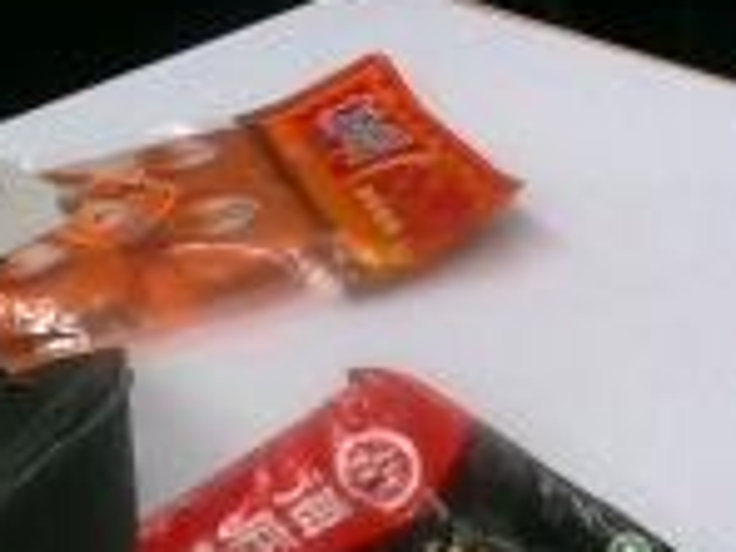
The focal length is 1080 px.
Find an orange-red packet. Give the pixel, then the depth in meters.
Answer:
(236, 206), 0.481 meters

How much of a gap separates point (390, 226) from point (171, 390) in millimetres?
122

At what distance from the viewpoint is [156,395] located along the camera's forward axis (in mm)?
413

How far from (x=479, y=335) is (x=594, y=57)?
0.269 m

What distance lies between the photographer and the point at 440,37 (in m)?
0.674

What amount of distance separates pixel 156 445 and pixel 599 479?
0.514 ft

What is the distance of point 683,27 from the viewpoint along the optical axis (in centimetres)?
158.1

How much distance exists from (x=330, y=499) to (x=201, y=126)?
1.101ft

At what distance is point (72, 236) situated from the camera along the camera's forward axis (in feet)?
1.559

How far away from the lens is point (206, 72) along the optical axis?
66.8 cm

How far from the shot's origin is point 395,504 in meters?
0.306

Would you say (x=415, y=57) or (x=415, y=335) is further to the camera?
(x=415, y=57)

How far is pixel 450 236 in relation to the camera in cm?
45.8

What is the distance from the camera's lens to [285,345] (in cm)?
42.9

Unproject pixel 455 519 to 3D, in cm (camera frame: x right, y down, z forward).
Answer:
(2.5, 6.9, 30.1)

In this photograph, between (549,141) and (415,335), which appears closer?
(415,335)

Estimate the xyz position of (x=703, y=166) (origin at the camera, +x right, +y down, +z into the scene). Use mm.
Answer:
(159, -51, 508)

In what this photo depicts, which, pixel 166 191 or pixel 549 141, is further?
pixel 549 141
